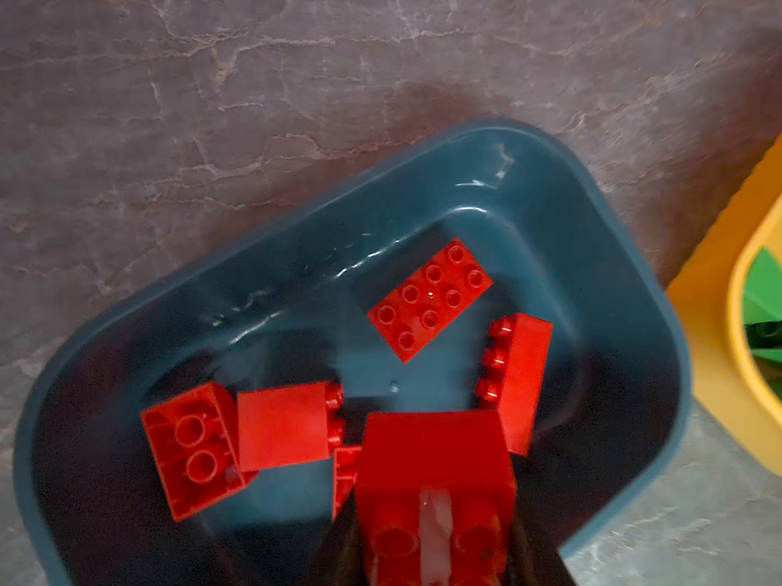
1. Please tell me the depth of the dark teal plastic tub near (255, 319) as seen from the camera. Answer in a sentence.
The camera is 191 mm from the dark teal plastic tub near (255, 319).
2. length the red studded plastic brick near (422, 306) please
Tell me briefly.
Maybe 62 mm.
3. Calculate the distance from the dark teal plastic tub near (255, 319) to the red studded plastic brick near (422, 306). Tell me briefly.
89 mm
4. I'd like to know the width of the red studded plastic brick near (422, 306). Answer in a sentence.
I'd put it at 31 mm.
